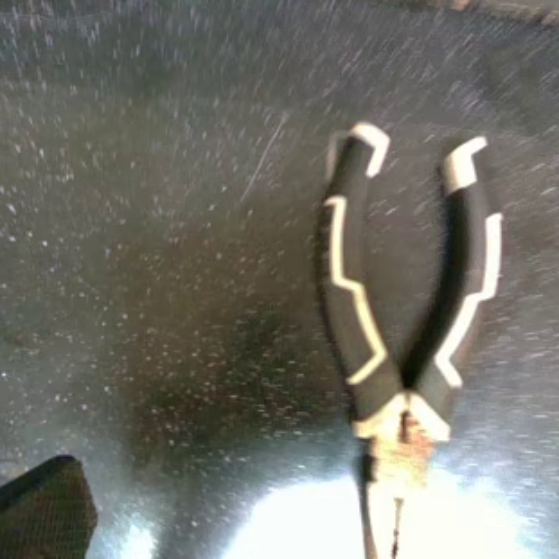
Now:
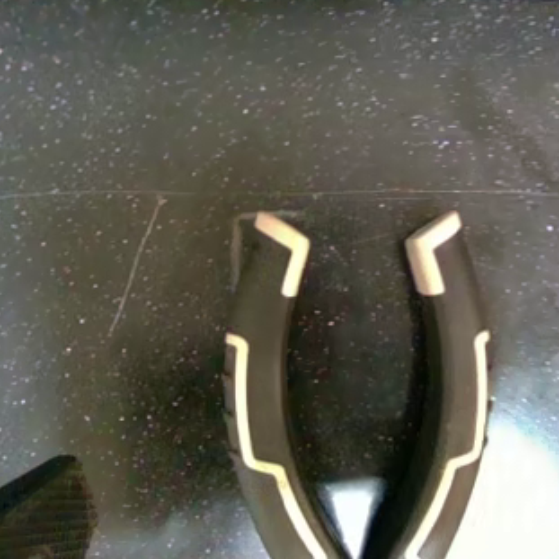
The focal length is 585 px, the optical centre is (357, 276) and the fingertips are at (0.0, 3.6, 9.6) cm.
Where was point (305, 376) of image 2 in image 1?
[370, 246]
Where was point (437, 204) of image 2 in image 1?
[466, 140]
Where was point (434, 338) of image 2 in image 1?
[461, 218]
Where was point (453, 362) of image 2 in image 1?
[474, 231]
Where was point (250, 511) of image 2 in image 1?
[328, 326]
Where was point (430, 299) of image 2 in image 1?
[462, 191]
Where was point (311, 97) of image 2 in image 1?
[389, 63]
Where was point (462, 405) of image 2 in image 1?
[479, 259]
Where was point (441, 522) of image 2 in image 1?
[466, 338]
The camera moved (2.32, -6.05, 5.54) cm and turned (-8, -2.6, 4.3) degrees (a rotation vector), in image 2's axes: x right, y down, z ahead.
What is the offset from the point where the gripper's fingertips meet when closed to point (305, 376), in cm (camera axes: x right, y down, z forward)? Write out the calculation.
Same point in image 1: (370, 246)
Lens distortion: small
Without the rotation = (370, 246) rotated by (8, 2.6, -4.3) degrees = (392, 161)
Parallax in y = 161 − 376 = -215 px
Pixels from centre = 161 − 276 = -115 px
Depth = (focal length × move down − pixels from centre × move ahead) ÷ parallax = (585 × (-6.05) − (-115) × 5.54) ÷ (-215) = (-3539.25 − (-637.1)) ÷ (-215) = -2902.15 ÷ (-215) = 13.5 cm
Right of the camera = (x − centre x) × depth ÷ focal length = (305 − 357) × 13.5 ÷ 585 = -1.2 cm
Down from the camera = (y − centre y) × depth ÷ focal length = (376 − 276) × 13.5 ÷ 585 = 2.3 cm
Offset = (right, down, depth) − fingertips = (-1.2, 2.3, 13.5) − (0.0, 3.6, 9.6) = (-1.2, -1.3, 3.9) cm
Between the fingers? no
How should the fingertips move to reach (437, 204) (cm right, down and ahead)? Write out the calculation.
Same point in image 1: (466, 140)
Lens distortion: small
Without the rotation = (466, 140) rotated by (8, 2.6, -4.3) degrees = (485, 39)
Parallax in y = 39 − 204 = -165 px
Pixels from centre = 39 − 276 = -237 px
Depth = (focal length × move down − pixels from centre × move ahead) ÷ parallax = (585 × (-6.05) − (-237) × 5.54) ÷ (-165) = (-3539.25 − (-1312.98)) ÷ (-165) = -2226.27 ÷ (-165) = 13.5 cm
Right of the camera = (x − centre x) × depth ÷ focal length = (437 − 357) × 13.5 ÷ 585 = 1.8 cm
Down from the camera = (y − centre y) × depth ÷ focal length = (204 − 276) × 13.5 ÷ 585 = -1.7 cm
Offset = (right, down, depth) − fingertips = (1.8, -1.7, 13.5) − (0.0, 3.6, 9.6) = (1.8, -5.3, 3.9) cm
Between the fingers? no
